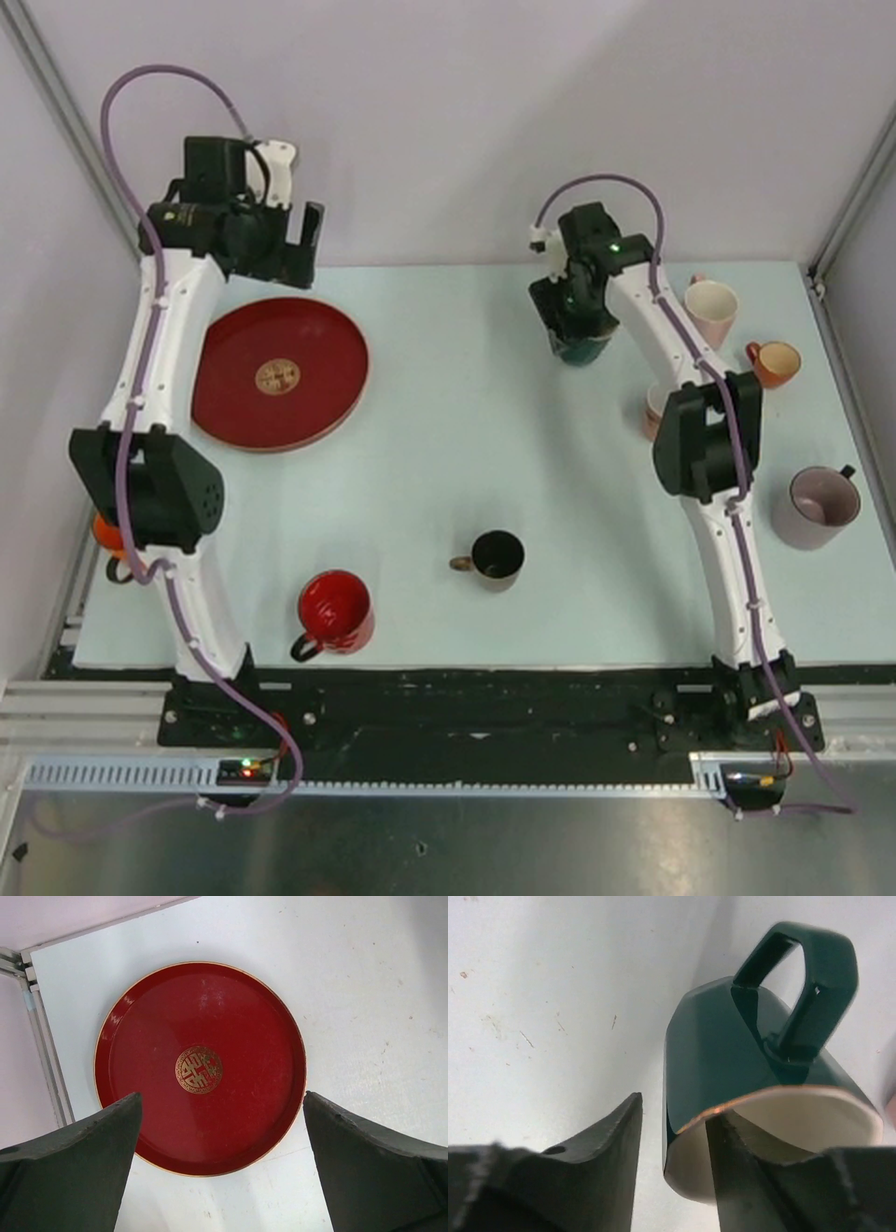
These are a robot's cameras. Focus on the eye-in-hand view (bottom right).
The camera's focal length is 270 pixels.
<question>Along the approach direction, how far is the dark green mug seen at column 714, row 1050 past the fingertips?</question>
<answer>0.8 centimeters</answer>
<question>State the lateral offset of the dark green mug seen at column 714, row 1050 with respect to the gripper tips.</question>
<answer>2.0 centimeters to the right</answer>
